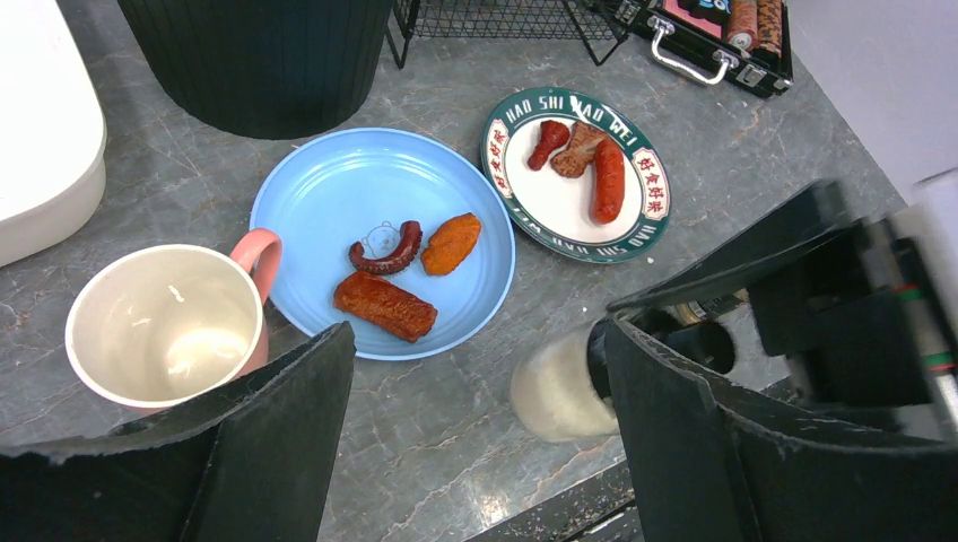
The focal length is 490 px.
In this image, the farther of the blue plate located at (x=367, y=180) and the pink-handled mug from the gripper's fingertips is the blue plate.
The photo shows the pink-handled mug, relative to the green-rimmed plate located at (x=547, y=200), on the left.
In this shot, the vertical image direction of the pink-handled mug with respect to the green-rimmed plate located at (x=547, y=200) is down.
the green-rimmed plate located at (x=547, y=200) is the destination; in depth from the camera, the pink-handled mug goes farther
